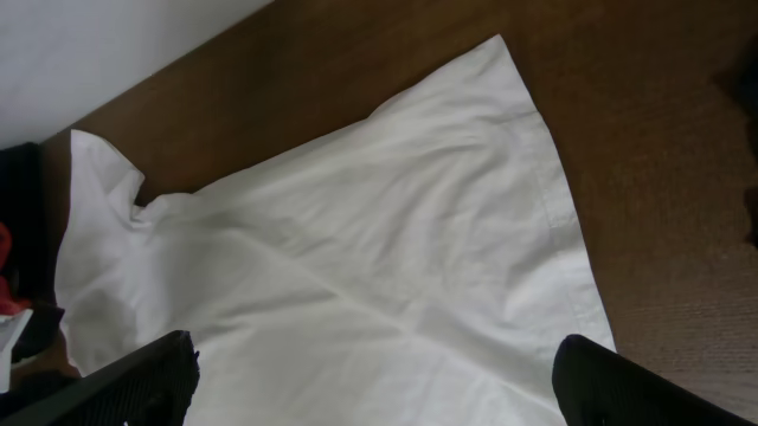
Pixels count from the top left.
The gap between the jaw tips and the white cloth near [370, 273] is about ten inches.
